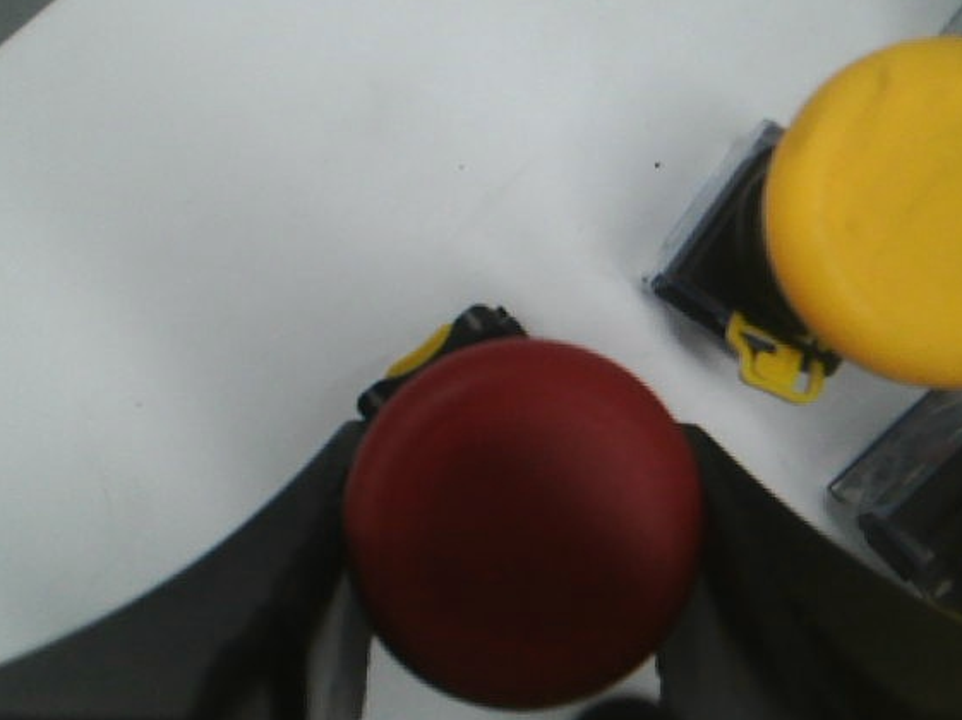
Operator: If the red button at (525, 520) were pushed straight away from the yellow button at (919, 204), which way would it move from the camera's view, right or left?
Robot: Left.
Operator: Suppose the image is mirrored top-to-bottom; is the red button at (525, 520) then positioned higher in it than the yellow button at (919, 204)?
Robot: Yes.
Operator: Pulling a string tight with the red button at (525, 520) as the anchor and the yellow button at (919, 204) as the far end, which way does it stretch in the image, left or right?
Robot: Right.
